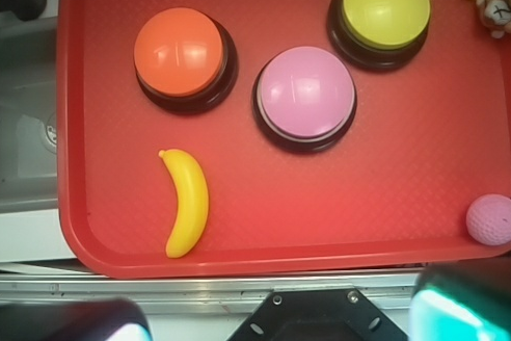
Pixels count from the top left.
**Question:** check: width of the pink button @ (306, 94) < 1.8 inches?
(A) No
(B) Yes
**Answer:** (A)

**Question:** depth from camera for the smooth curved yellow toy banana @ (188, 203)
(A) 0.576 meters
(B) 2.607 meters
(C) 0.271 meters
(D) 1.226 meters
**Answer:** (C)

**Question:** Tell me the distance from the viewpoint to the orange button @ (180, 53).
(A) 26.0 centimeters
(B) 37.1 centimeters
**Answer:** (A)

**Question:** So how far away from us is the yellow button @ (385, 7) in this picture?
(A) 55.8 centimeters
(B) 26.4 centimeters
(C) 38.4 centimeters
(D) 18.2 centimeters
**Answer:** (B)

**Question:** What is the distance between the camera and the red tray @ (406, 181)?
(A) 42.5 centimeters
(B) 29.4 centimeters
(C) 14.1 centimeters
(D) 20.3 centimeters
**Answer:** (B)

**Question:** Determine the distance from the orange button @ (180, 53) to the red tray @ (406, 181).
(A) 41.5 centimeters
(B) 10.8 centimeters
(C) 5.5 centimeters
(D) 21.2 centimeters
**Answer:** (D)

